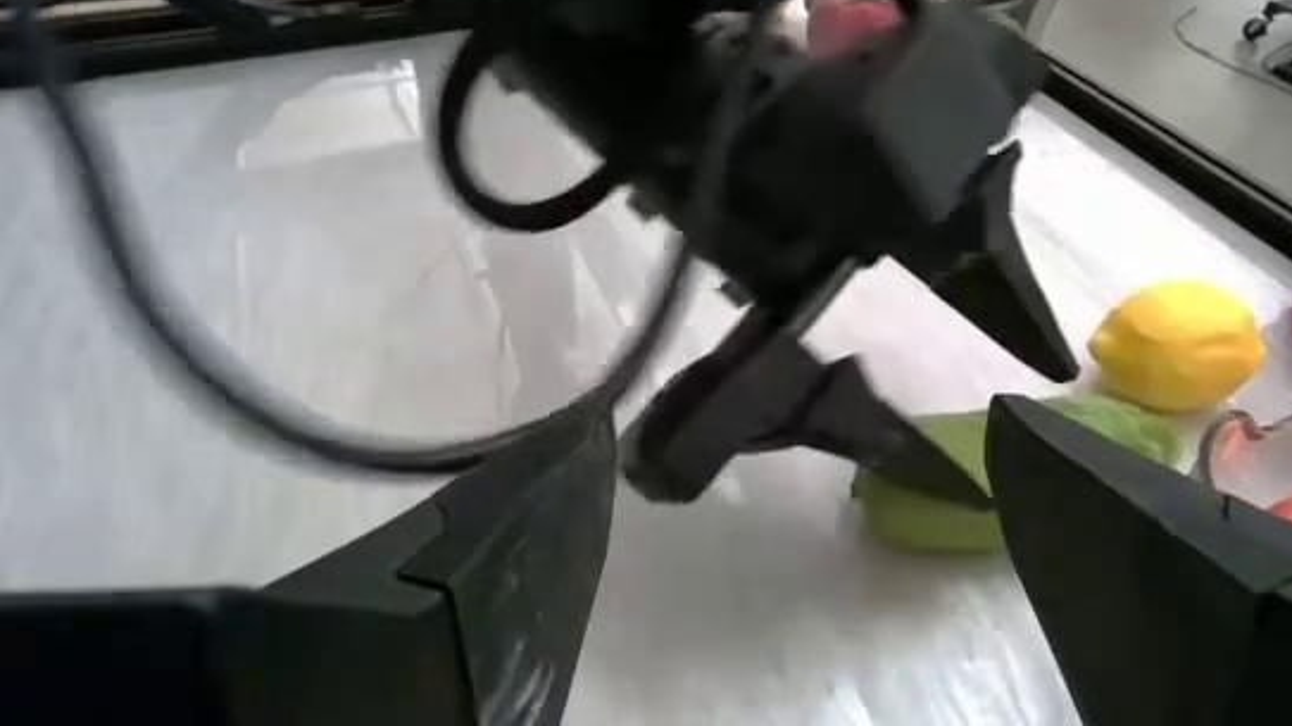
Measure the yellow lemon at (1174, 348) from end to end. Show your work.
Physical size ~ 6.3 cm
Endpoints: (1103, 378), (1253, 315)
Size in the image = sqrt((1253 - 1103)**2 + (378 - 315)**2) = 163 px
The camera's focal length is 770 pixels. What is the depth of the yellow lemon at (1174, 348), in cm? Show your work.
Distance from the camera = focal length * physical size / size in the image = 770 * 6.3 / 163 = 29.8 cm
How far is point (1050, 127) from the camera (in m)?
0.512
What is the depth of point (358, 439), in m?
0.308
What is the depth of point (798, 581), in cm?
26.8
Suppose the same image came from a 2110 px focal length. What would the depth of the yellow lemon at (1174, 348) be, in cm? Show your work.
Distance from the camera = focal length * physical size / size in the image = 2110 * 6.3 / 163 = 81.6 cm
